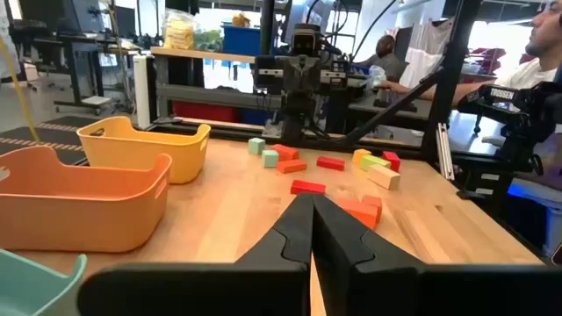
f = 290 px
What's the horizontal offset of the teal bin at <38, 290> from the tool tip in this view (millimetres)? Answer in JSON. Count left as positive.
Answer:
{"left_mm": 212}
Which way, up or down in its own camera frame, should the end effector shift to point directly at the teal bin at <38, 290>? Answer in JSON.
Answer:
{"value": "down"}
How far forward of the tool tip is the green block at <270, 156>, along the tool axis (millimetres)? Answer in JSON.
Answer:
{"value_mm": 427}
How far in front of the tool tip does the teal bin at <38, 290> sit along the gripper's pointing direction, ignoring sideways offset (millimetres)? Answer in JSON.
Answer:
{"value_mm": 84}
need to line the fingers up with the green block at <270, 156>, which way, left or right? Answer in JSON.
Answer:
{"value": "left"}
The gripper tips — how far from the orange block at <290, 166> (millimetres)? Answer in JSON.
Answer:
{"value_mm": 435}
